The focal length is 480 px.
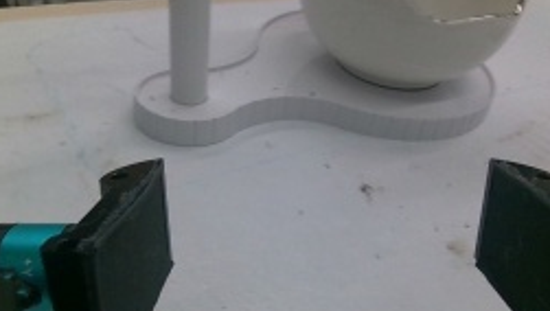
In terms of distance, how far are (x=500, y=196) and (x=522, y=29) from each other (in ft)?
1.511

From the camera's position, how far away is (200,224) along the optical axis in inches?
7.98

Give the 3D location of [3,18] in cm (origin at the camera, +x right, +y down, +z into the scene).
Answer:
(-19.2, -9.6, 34.2)

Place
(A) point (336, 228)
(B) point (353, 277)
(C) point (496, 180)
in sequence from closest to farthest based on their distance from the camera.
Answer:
1. (C) point (496, 180)
2. (B) point (353, 277)
3. (A) point (336, 228)

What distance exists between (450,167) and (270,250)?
0.411ft

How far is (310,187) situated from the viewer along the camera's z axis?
23.3cm

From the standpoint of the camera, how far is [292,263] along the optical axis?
0.628ft

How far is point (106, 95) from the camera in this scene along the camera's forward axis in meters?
0.274

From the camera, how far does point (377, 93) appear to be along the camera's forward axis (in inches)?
11.52

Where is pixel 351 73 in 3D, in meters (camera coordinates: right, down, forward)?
(0.049, -0.052, 0.304)

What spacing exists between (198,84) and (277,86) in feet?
0.169

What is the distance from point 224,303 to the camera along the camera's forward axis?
172mm

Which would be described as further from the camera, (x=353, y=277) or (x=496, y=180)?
(x=353, y=277)

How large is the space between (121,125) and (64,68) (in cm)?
7.1

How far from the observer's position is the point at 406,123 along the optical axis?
27.5 centimetres

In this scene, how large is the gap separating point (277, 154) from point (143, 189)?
0.537 ft

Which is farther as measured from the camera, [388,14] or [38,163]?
[388,14]

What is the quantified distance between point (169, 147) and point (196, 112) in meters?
0.023

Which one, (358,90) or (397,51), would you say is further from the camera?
(358,90)

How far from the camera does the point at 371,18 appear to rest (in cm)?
25.5

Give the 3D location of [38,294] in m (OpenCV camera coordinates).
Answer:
(-0.039, 0.023, 0.076)

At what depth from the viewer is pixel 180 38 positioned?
23.6cm

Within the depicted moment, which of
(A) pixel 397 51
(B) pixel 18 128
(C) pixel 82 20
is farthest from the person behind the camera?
(C) pixel 82 20
